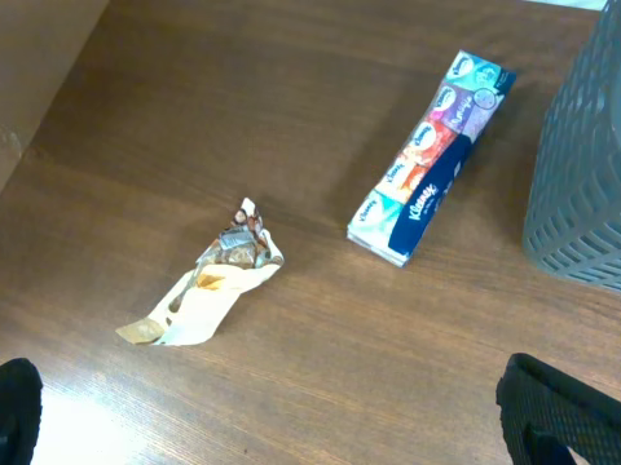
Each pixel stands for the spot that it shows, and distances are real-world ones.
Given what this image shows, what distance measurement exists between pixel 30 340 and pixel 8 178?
24.5 cm

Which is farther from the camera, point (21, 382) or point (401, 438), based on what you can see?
point (401, 438)

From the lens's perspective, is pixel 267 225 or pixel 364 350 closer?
pixel 364 350

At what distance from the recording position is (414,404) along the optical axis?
451 millimetres

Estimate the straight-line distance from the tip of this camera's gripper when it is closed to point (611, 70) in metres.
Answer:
0.266

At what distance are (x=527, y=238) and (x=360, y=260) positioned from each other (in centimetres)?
18.1

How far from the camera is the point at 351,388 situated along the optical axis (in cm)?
46.1

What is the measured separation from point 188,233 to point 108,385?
8.08 inches

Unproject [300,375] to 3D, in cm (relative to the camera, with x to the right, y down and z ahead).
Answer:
(-1.1, 16.0, 46.9)

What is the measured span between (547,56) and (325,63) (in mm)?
297

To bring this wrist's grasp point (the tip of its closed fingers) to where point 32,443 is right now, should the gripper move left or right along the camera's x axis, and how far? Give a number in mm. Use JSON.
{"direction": "left", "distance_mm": 52}

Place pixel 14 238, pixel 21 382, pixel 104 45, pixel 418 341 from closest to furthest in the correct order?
pixel 21 382
pixel 418 341
pixel 14 238
pixel 104 45

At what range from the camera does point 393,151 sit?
54.8 cm

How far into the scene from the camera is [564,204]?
0.347 m

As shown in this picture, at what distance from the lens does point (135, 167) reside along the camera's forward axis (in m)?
0.575

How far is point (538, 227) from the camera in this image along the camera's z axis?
418 mm

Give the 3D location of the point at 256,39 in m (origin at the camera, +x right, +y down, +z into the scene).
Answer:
(-0.081, -0.291, 0.628)

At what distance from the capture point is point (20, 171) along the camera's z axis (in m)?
0.591

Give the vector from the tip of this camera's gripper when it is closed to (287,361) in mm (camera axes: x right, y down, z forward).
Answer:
(-20, 112, 381)

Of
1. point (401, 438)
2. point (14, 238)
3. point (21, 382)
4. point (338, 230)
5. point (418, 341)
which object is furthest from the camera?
point (14, 238)

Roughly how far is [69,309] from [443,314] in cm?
45.7

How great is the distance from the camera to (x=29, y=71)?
22.70 inches

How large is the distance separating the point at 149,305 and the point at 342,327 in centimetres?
23.7

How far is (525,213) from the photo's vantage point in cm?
50.4

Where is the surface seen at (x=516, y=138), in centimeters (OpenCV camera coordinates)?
(25.9, -11.8, 53.9)

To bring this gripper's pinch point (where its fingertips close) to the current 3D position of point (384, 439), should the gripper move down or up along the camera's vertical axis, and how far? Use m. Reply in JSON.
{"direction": "down", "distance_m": 0.184}

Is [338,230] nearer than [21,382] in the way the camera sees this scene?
No
